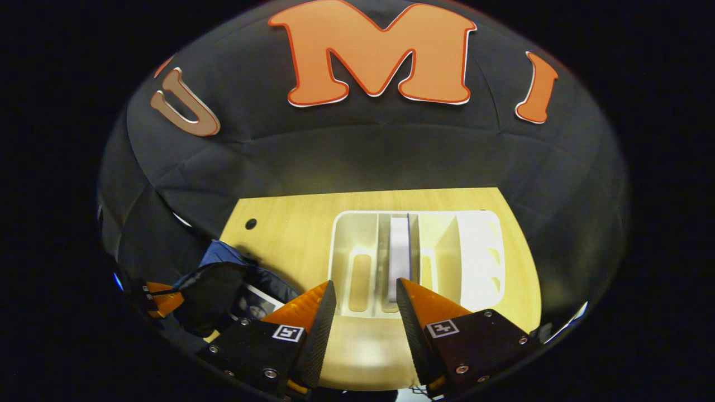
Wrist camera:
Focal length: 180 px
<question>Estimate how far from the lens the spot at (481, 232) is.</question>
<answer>about 29.9cm</answer>
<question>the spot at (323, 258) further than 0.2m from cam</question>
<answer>yes</answer>
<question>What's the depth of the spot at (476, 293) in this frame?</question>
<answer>about 24.1cm</answer>
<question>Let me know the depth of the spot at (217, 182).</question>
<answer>about 53.1cm</answer>
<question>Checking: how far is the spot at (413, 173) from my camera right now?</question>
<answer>about 52.0cm</answer>
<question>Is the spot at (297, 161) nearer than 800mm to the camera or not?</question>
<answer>yes</answer>
